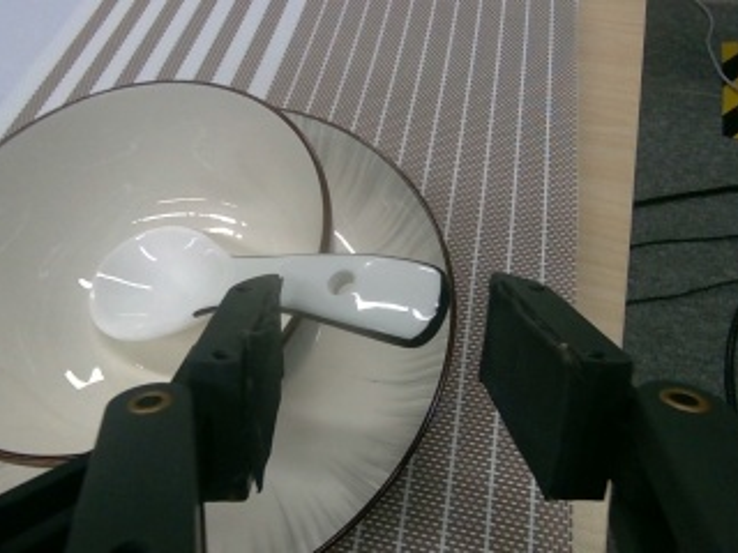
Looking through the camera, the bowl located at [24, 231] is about 15.1cm away.
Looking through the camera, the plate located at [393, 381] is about 16.3cm away.
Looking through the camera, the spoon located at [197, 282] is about 15.4cm away.
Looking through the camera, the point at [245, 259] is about 12.3cm away.
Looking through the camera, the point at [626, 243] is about 22.7cm away.
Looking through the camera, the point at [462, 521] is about 15.6cm away.
